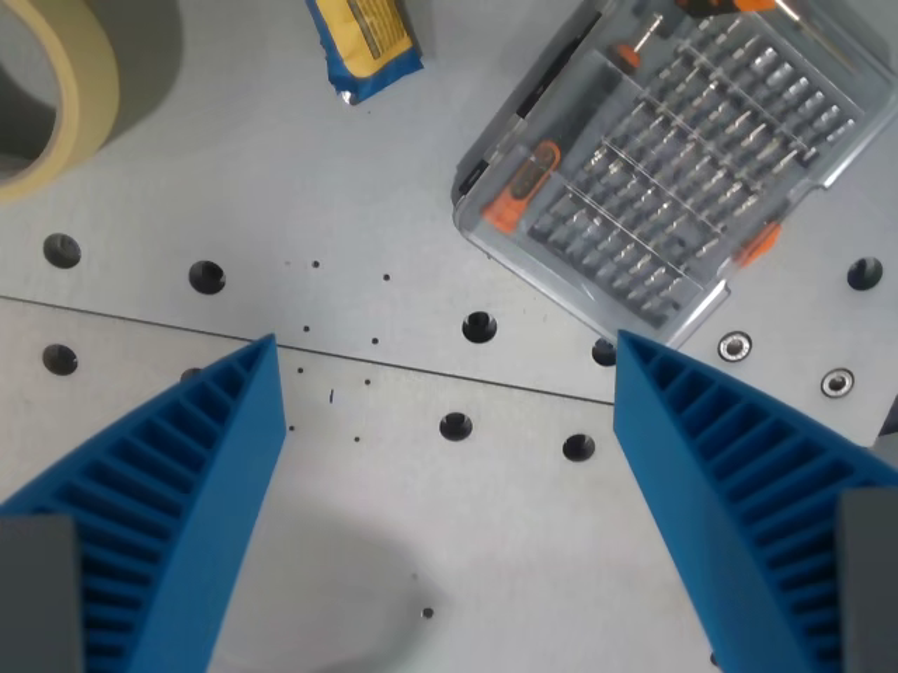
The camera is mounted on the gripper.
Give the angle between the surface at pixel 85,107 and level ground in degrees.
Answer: 90 deg
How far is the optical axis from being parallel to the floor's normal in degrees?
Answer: 24 deg
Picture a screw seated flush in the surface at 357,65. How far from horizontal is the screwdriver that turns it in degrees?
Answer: 82 deg
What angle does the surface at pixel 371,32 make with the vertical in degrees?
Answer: 74 deg
